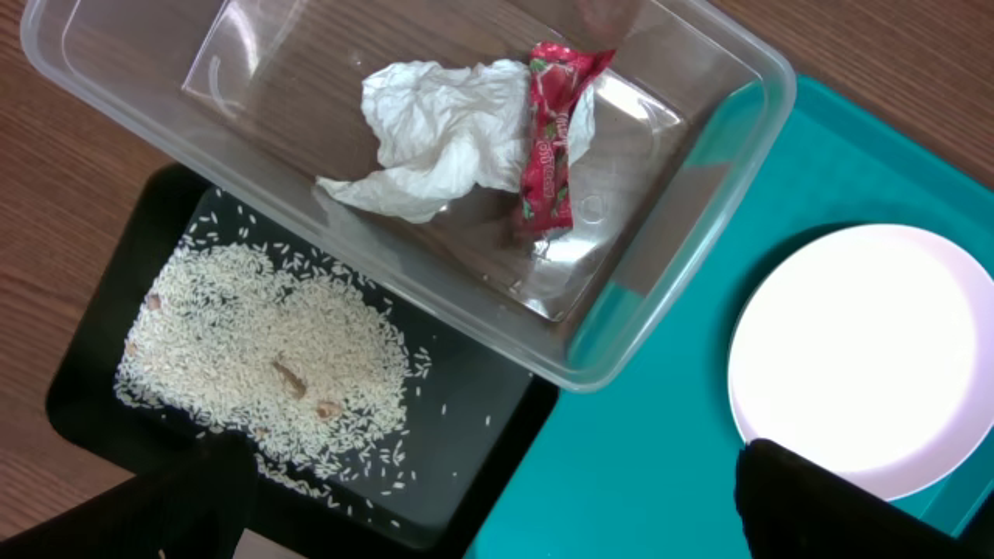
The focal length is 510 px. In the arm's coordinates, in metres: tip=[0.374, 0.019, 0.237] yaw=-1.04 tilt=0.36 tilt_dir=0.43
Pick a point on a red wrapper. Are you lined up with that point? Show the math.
Red wrapper: at (567, 69)
Going straight down, the gripper lands at: (485, 318)
Offset right in the picture ≈ 0.048 m
Offset up in the picture ≈ 0.140 m
Picture right, in the arm's axes = (cos(yaw), sin(yaw)) = (cos(-1.04), sin(-1.04)) = (0.506, -0.862)
Picture up, in the arm's axes = (-sin(yaw), cos(yaw)) = (0.862, 0.506)
Move = offset right × picture right + offset up × picture up = 0.048 × (0.506, -0.862) + 0.140 × (0.862, 0.506) = (0.145, 0.029) m
Goal = tip + move = (0.374, 0.019) + (0.145, 0.029) = (0.519, 0.048) m
Length of the move = √(0.145² + 0.029²) = 0.148 m
Lined up (within 0.02 m)? 0.148 ≥ 0.02, so no
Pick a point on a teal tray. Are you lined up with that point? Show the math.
Teal tray: at (618, 489)
Going straight down, the gripper lands at: (485, 318)
Offset right in the picture ≈ 0.097 m
Offset up in the picture ≈ -0.137 m
Picture right, in the arm's axes = (cos(yaw), sin(yaw)) = (cos(-1.04), sin(-1.04)) = (0.506, -0.862)
Picture up, in the arm's axes = (-sin(yaw), cos(yaw)) = (0.862, 0.506)
Move = offset right × picture right + offset up × picture up = 0.097 × (0.506, -0.862) + (-0.137) × (0.862, 0.506) = (-0.069, -0.153) m
Goal = tip + move = (0.374, 0.019) + (-0.069, -0.153) = (0.305, -0.134) m
Length of the move = √((-0.069)² + (-0.153)²) = 0.168 m
Lined up (within 0.02 m)? 0.168 ≥ 0.02, so no
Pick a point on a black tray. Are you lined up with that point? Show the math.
Black tray: at (477, 382)
Going straight down, the gripper lands at: (485, 318)
Offset right in the picture ≈ -0.004 m
Offset up in the picture ≈ -0.059 m
Picture right, in the arm's axes = (cos(yaw), sin(yaw)) = (cos(-1.04), sin(-1.04)) = (0.506, -0.862)
Picture up, in the arm's axes = (-sin(yaw), cos(yaw)) = (0.862, 0.506)
Move = offset right × picture right + offset up × picture up = -0.004 × (0.506, -0.862) + (-0.059) × (0.862, 0.506) = (-0.053, -0.026) m
Goal = tip + move = (0.374, 0.019) + (-0.053, -0.026) = (0.321, -0.007) m
Length of the move = √((-0.053)² + (-0.026)²) = 0.059 m
Lined up (within 0.02 m)? 0.059 ≥ 0.02, so no
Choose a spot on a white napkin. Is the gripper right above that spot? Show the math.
White napkin: at (446, 115)
Going straight down, the gripper lands at: (485, 318)
Offset right in the picture ≈ -0.022 m
Offset up in the picture ≈ 0.107 m
Picture right, in the arm's axes = (cos(yaw), sin(yaw)) = (cos(-1.04), sin(-1.04)) = (0.506, -0.862)
Picture up, in the arm's axes = (-sin(yaw), cos(yaw)) = (0.862, 0.506)
Move = offset right × picture right + offset up × picture up = -0.022 × (0.506, -0.862) + 0.107 × (0.862, 0.506) = (0.081, 0.073) m
Goal = tip + move = (0.374, 0.019) + (0.081, 0.073) = (0.455, 0.092) m
Length of the move = √(0.081² + 0.073²) = 0.109 m
Lined up (within 0.02 m)? 0.109 ≥ 0.02, so no
